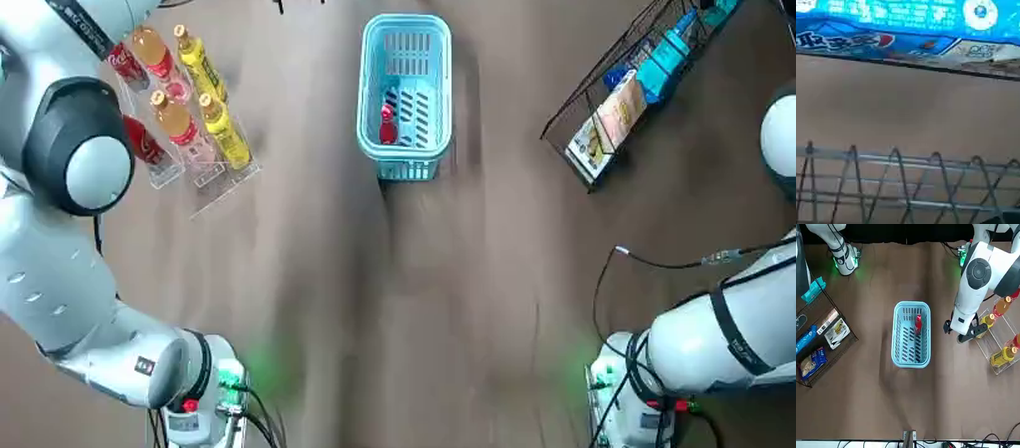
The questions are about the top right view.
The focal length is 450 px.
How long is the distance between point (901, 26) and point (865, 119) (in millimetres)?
334

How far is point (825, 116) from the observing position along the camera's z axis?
22.84 inches

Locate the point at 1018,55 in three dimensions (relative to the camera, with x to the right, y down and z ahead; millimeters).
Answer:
(71, -37, 309)

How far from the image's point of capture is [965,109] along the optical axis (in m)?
0.61

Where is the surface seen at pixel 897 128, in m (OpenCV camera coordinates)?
(-0.016, 0.022, 0.615)

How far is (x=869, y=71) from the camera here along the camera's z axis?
54.3 cm

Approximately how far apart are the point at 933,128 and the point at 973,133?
62 mm

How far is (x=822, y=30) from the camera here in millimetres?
273

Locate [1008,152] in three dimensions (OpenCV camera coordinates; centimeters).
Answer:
(14.8, 6.0, 68.8)

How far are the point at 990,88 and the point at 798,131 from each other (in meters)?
0.26

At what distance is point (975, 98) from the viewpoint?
603 millimetres

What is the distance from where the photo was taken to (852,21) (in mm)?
262

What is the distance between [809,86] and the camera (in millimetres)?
542

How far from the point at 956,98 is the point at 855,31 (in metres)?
0.34

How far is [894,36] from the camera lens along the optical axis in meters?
0.28

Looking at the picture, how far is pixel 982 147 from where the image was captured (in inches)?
26.41
